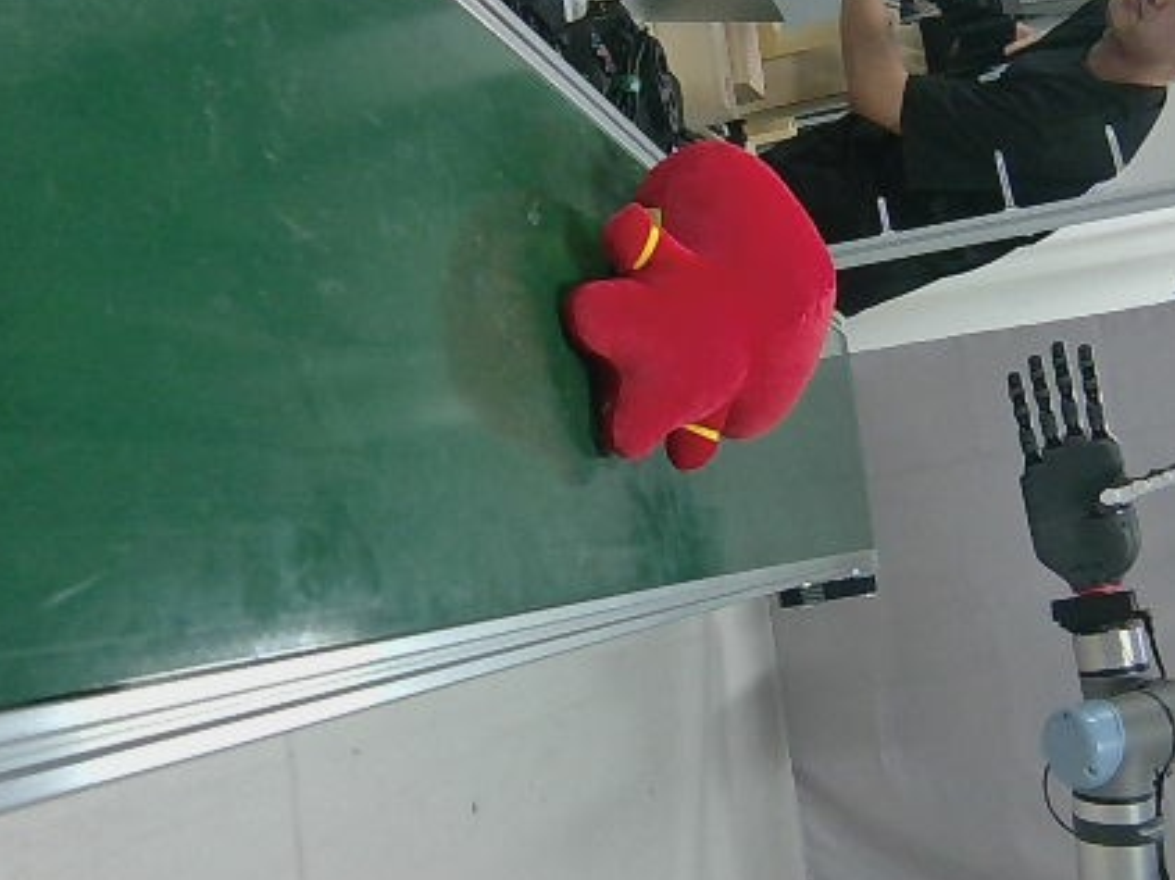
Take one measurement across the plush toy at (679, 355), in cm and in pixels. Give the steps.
Physical size ~ 16.9 cm
Edges: (628, 456), (773, 175)
Size in pixels = sqrt((773 - 628)**2 + (456 - 175)**2) = 316 px
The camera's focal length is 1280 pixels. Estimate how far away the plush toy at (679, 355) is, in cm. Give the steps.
Distance from the camera = focal length * physical size / size in pixels = 1280 * 16.9 / 316 = 68.5 cm
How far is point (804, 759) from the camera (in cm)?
181.9
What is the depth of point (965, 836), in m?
1.75
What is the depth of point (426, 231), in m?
0.46
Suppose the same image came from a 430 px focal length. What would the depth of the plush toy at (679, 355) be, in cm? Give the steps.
Distance from the camera = focal length * physical size / size in pixels = 430 * 16.9 / 316 = 23.0 cm
